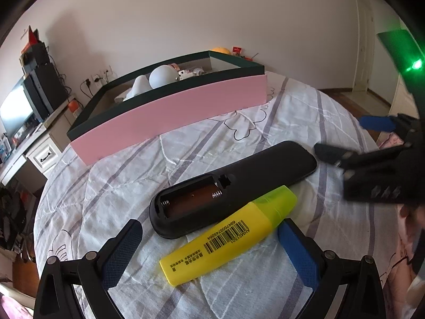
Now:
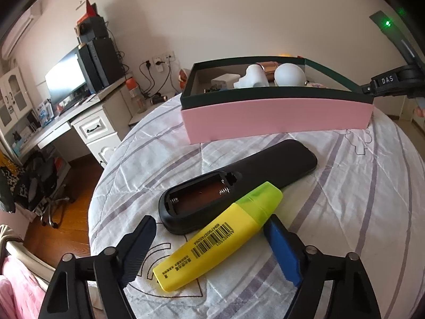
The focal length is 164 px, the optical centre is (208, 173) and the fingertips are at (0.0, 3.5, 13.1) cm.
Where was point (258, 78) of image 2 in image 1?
[137, 89]
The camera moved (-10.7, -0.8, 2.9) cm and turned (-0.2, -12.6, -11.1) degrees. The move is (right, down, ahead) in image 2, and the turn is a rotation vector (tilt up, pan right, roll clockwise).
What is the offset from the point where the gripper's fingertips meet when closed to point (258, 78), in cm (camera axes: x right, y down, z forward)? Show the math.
Match in image 1: (137, 89)
Lens distortion: too large to triangulate
Depth by eye ≈ 20.3 cm
Right of the camera ≈ 7.3 cm
Down from the camera ≈ -13.8 cm
From the fingertips = (right, down, depth) − fingertips = (7.3, -13.8, 20.3) − (0.0, 3.5, 13.1) = (7.3, -17.3, 7.2) cm
Is that point where the fingertips would close? no
